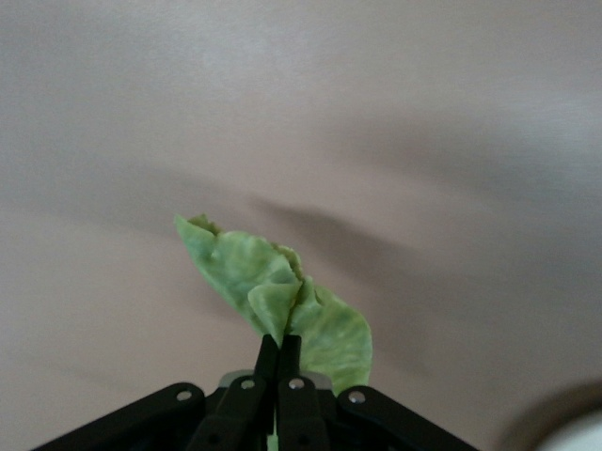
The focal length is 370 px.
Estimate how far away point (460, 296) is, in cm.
26.4
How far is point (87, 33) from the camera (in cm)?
23.6
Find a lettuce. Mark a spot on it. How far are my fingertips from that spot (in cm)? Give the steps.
Where the fingertips would meet: pixel (281, 367), depth ≈ 16.4 cm
Lettuce: pixel (256, 272), depth ≈ 15.8 cm
Ahead = object depth − fingertip depth = 15.8 − 16.4 = -0.6 cm
Right of the fingertips ≈ -1.0 cm
Down from the fingertips ≈ -4.3 cm
Distance = √(ahead² + right² + down²) = √((-0.6)² + (-1.0)² + (-4.3)²) = 4.5 cm
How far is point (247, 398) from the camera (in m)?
0.110
